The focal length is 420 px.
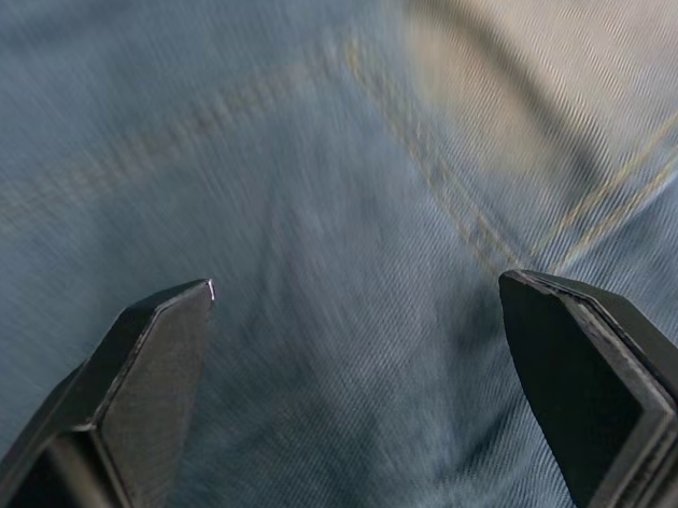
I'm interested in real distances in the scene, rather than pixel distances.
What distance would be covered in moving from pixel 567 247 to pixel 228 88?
0.11 metres

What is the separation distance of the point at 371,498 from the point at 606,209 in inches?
3.64

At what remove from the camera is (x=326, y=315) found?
104mm

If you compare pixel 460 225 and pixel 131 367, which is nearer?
pixel 131 367

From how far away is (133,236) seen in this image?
4.53 inches

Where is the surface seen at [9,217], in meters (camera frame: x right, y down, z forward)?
(-0.091, -0.010, 0.115)

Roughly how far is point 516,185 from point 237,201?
77 mm

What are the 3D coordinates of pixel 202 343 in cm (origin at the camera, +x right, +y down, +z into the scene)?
(-2.9, 1.9, 9.0)

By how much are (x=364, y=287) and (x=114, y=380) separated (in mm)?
60

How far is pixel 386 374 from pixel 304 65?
0.310 ft

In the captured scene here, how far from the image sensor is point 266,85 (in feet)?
0.42

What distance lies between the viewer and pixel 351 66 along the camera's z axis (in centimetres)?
12.8

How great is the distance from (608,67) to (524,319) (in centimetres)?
8.9

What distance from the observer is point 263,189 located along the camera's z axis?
11.7 centimetres

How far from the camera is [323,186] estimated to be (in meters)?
0.12

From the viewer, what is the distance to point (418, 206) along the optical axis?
11.3 centimetres

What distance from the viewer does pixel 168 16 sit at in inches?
5.32

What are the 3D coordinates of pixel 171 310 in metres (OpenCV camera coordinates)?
(-0.031, 0.011, 0.078)

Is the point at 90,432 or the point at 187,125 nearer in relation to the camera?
the point at 90,432

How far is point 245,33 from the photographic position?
5.21 inches
